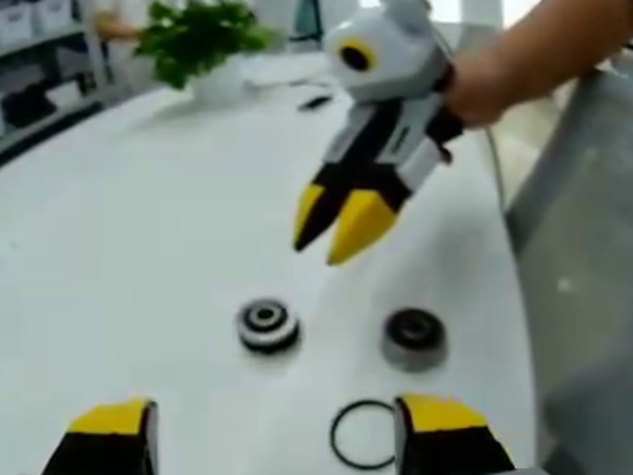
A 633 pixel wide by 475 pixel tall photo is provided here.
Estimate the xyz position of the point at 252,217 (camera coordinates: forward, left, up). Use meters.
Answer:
(0.371, 0.068, 0.021)

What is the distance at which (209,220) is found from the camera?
0.37 metres

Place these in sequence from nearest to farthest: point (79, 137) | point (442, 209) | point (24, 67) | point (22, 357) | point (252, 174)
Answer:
point (22, 357) → point (442, 209) → point (252, 174) → point (79, 137) → point (24, 67)

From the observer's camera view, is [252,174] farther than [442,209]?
Yes

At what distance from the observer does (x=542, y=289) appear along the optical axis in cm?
27.5

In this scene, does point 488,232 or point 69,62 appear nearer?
point 488,232

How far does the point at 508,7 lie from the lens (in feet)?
10.48

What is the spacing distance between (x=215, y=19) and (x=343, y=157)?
2.255ft

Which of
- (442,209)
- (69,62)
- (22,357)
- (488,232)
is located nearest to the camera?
(22,357)

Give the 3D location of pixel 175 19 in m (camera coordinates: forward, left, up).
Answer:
(0.702, 0.329, 0.543)

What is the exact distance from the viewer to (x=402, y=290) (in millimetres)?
269

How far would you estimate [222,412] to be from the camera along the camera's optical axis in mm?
188

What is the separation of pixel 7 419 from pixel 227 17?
876mm

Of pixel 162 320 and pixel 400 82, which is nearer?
pixel 400 82

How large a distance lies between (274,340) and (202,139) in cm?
50.9

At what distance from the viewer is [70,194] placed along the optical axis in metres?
0.48

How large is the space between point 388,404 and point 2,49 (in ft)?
7.84

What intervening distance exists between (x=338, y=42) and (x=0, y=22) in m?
2.29

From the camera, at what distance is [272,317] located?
0.756 ft

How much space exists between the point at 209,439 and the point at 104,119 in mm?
1139

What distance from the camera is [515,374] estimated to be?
19.6 cm

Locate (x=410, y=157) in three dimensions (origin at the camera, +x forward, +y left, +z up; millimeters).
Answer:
(209, -58, 48)

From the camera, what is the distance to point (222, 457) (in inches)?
6.46
